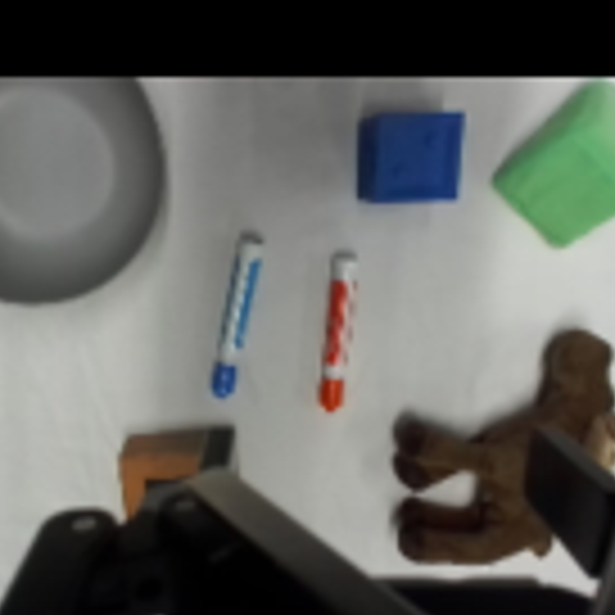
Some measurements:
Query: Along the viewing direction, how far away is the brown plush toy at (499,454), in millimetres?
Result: Approx. 451 millimetres.
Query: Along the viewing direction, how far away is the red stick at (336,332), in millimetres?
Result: Approx. 432 millimetres.
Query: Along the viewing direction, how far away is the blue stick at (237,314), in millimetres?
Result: Approx. 418 millimetres.
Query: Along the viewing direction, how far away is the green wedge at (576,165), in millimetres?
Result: Approx. 410 millimetres.
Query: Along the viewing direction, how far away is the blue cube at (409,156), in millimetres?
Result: Approx. 379 millimetres.
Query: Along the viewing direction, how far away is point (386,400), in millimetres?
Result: Approx. 465 millimetres.
